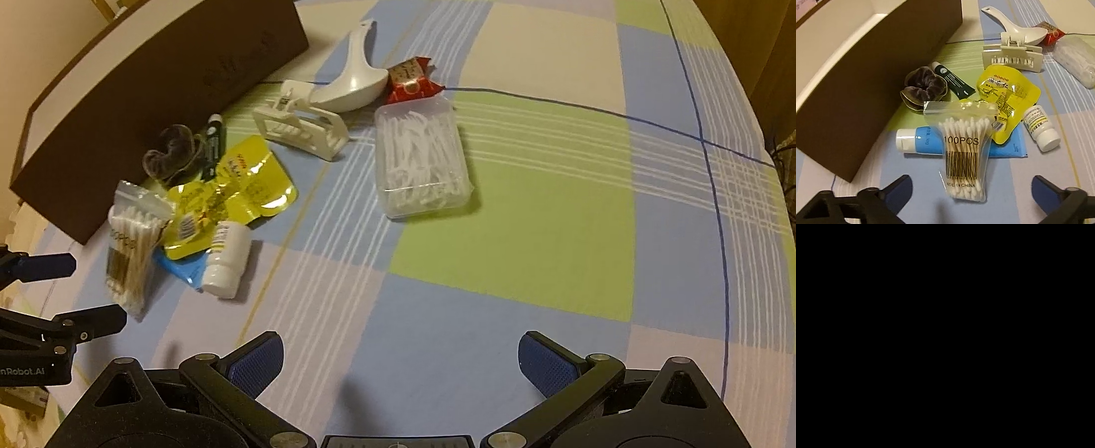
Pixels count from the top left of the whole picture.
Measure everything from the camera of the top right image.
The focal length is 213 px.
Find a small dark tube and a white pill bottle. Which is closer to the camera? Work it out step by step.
Small dark tube: pixel (952, 79), depth ≈ 28.4 cm
White pill bottle: pixel (1041, 127), depth ≈ 21.5 cm
Depths: 21.5 < 28.4
Closer to the camera: white pill bottle
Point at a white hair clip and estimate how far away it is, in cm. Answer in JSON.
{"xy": [1012, 56], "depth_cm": 28.0}
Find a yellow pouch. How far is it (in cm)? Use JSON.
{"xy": [1005, 99], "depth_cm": 25.0}
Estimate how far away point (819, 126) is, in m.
0.16
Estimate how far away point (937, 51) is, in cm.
32.8
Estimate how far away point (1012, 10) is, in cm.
39.5
